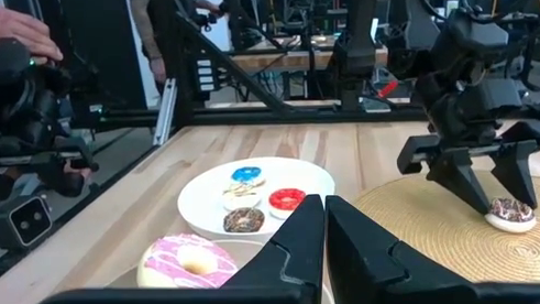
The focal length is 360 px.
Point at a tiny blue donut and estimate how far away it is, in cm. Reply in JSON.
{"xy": [246, 173], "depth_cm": 50.2}
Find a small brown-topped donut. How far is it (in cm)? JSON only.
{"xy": [244, 220], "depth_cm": 39.5}
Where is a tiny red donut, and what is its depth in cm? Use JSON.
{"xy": [286, 199], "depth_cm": 42.9}
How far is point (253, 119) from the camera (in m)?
0.788
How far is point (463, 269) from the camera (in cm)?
32.7
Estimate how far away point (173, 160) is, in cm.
62.4
